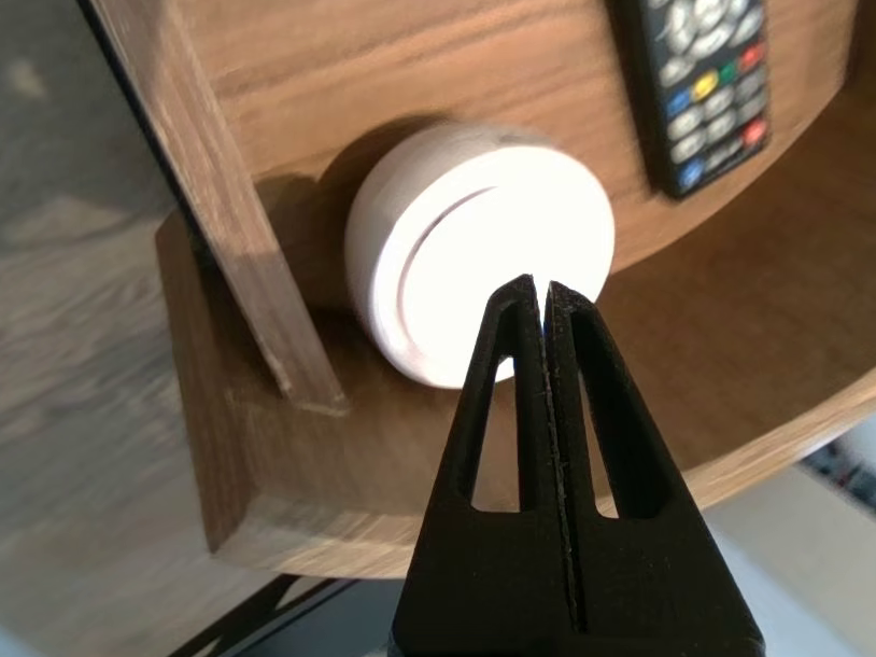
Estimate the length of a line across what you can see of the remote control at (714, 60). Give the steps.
Physical size ~ 5.3 cm
Edge pixels: (621, 65), (765, 58)
Size in pixels = sqrt((765 - 621)**2 + (65 - 58)**2) = 144 px
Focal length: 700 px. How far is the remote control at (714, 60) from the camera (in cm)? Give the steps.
Distance = focal length * physical size / size in pixels = 700 * 5.3 / 144 = 25.8 cm
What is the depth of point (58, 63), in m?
0.583
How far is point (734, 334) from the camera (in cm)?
25.9
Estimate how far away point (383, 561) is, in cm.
16.7
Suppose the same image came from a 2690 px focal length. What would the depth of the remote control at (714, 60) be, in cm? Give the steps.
Distance = focal length * physical size / size in pixels = 2690 * 5.3 / 144 = 99.0 cm
